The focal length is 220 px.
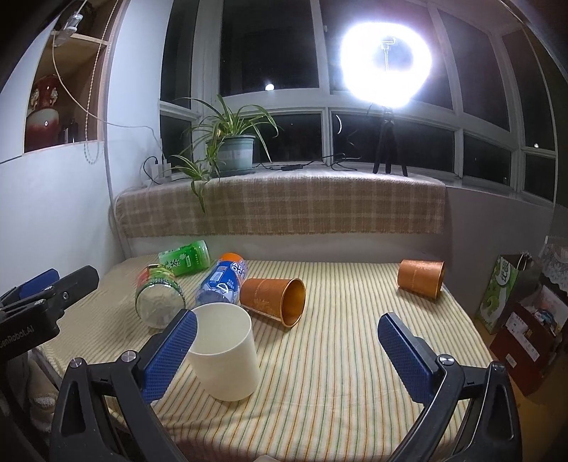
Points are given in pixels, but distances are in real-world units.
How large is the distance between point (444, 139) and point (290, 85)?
3.339 feet

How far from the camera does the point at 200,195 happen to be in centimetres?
41.7

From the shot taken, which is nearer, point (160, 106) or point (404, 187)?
point (404, 187)

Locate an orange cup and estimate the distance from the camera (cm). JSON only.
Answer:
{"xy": [273, 300], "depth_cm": 29.3}

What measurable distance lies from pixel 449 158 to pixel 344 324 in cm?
141.8

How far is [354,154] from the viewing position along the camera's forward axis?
1.134 m

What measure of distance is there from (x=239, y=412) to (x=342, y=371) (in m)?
0.132

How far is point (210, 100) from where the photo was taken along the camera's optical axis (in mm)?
1038

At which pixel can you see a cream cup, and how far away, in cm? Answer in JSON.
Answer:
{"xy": [225, 355], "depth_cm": 16.3}

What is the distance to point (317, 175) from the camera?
46.2 centimetres

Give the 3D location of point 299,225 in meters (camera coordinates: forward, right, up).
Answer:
(0.503, 0.030, 0.048)

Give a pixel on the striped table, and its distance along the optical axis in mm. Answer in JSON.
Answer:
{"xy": [337, 355], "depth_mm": 258}

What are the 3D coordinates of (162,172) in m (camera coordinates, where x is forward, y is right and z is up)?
(0.690, -0.460, 0.277)

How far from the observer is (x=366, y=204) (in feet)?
1.524

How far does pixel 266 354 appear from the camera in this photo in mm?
266

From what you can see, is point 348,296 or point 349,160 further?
point 349,160

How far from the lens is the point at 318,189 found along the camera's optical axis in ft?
1.522

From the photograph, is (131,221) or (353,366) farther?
(131,221)

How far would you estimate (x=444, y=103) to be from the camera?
2.921ft

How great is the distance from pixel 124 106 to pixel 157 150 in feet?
0.876
